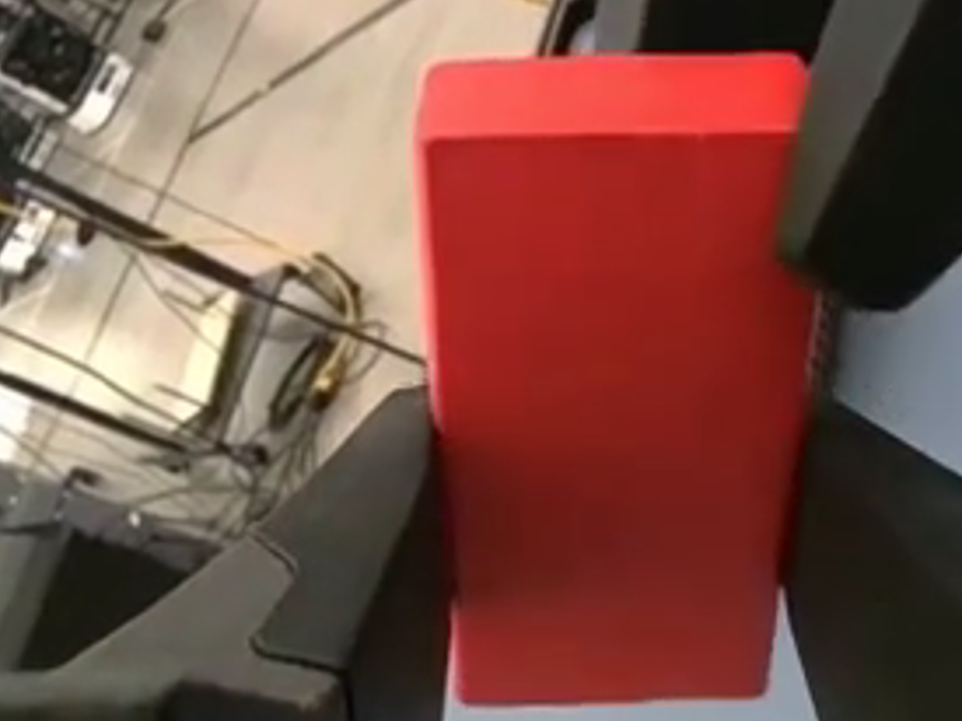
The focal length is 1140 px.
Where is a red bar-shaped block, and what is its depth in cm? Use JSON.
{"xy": [620, 316], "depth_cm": 10.0}
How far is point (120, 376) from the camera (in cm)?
353.7
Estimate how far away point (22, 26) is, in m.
4.625
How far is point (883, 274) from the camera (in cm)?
8.3
